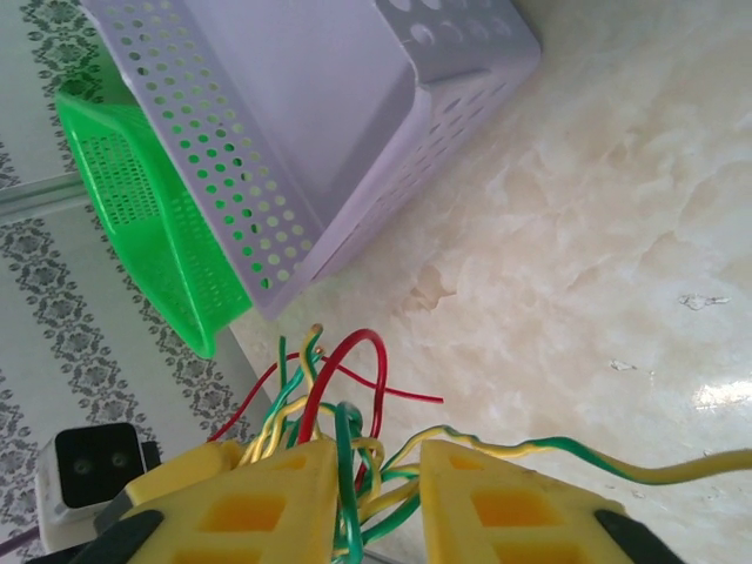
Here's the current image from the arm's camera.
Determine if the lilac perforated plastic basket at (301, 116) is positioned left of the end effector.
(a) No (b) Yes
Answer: (b)
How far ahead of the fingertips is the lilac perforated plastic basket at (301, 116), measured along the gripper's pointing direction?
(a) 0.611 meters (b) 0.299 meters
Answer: (b)
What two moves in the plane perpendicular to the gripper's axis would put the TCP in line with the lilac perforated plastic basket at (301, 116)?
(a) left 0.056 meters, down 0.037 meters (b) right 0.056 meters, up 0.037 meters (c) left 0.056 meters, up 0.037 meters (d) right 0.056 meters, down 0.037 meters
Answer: (c)
